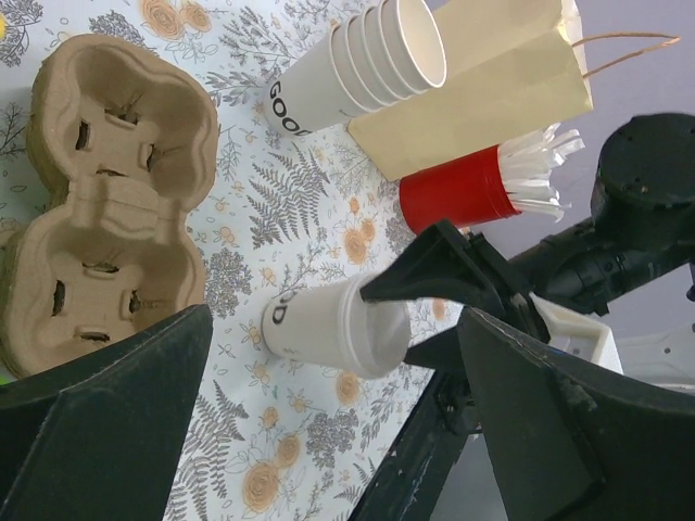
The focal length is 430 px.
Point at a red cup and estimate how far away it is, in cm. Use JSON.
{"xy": [462, 190], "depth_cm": 58.7}
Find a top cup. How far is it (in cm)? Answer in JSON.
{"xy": [426, 59], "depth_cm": 39.7}
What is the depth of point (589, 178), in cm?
74.9
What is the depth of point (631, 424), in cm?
6.3
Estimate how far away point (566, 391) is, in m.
0.081
